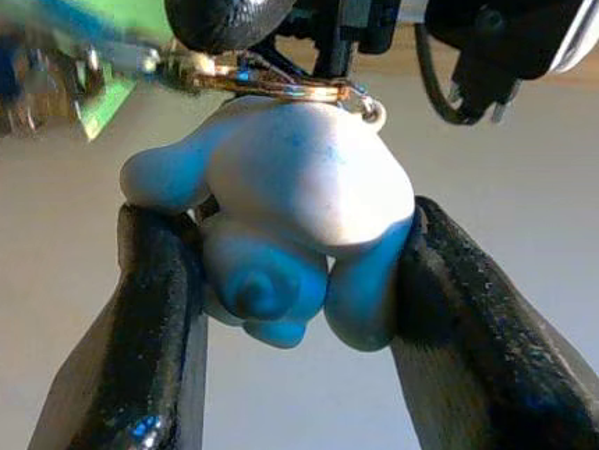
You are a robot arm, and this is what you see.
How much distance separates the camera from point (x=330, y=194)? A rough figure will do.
8 centimetres or so.
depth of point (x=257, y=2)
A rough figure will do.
Close to 8 centimetres.
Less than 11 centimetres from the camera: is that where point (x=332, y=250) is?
Yes.
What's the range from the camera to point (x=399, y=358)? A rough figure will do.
9 centimetres from the camera.
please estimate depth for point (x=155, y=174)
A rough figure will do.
Its depth is about 9 centimetres.
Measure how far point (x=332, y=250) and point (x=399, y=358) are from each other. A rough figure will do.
It's about 2 centimetres.
